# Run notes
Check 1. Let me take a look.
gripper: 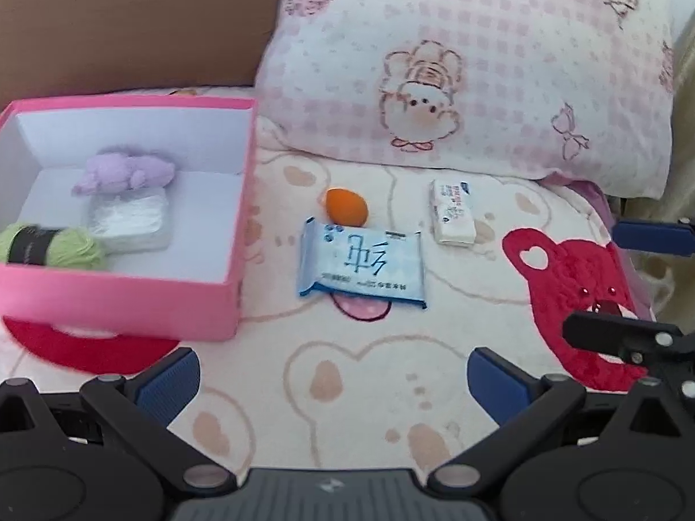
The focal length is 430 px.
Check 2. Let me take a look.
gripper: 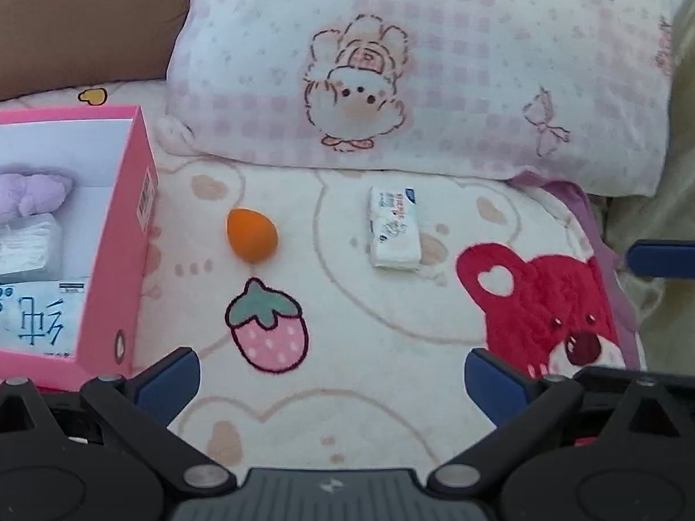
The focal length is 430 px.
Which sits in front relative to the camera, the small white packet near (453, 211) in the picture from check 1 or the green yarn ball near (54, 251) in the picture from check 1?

The green yarn ball.

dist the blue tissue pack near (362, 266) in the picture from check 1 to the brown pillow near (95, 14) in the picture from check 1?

Approx. 453 mm.

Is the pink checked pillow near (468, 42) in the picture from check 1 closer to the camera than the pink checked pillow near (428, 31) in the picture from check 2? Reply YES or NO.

NO.

